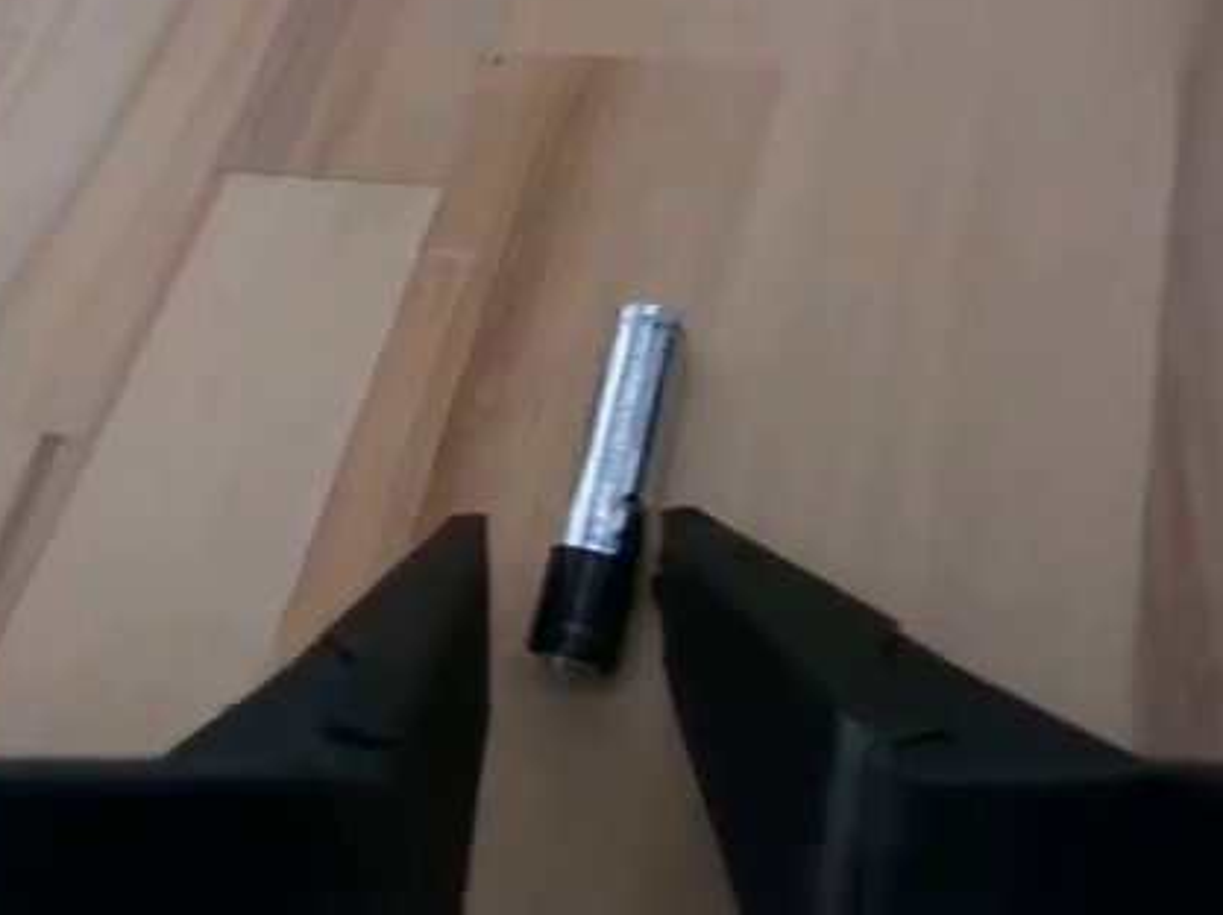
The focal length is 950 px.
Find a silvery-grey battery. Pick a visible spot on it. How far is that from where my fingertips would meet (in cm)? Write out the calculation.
Where the fingertips would meet: pixel (569, 561), depth ≈ 11.0 cm
Silvery-grey battery: pixel (588, 588), depth ≈ 10.8 cm
Ahead = object depth − fingertip depth = 10.8 − 11.0 = -0.2 cm
Right of the fingertips ≈ 0.2 cm
Down from the fingertips ≈ 0.3 cm
Total distance = √(ahead² + right² + down²) = √((-0.2)² + 0.2² + 0.3²) = 0.4 cm
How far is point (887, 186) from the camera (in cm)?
12.0
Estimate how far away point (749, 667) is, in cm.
8.4
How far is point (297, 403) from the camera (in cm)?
13.6
